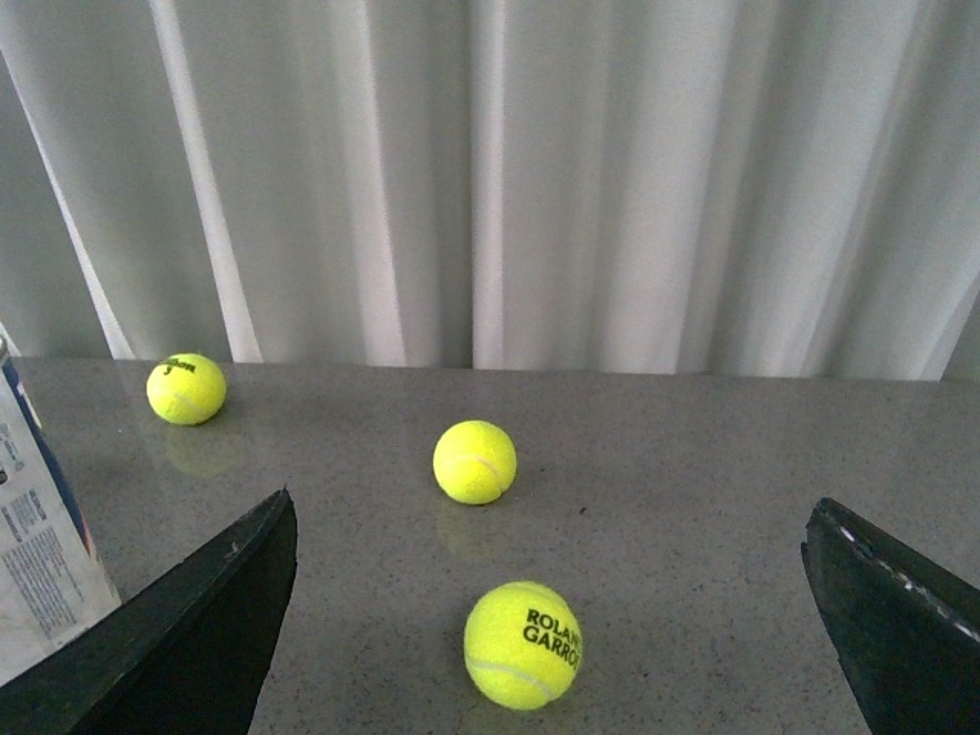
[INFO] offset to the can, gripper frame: Left by 23 centimeters, down by 17 centimeters, forward by 13 centimeters.
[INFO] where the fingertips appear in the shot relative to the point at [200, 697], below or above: Above.
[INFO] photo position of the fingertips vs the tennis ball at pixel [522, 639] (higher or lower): Higher.
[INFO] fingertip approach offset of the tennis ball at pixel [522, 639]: 14 centimeters.
